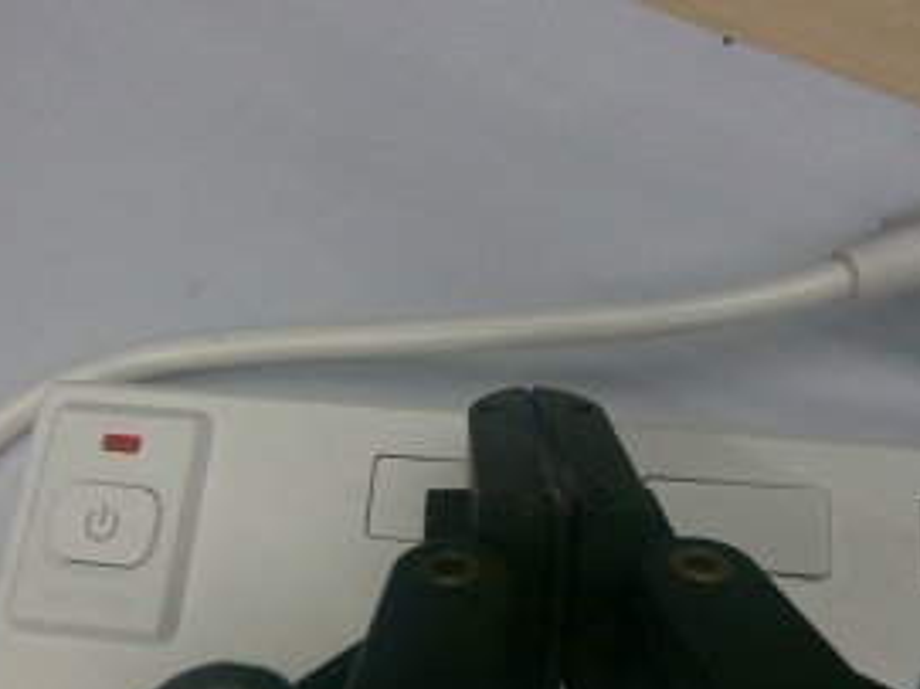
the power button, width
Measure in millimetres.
18

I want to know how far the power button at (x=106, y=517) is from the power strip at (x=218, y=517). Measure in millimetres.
19

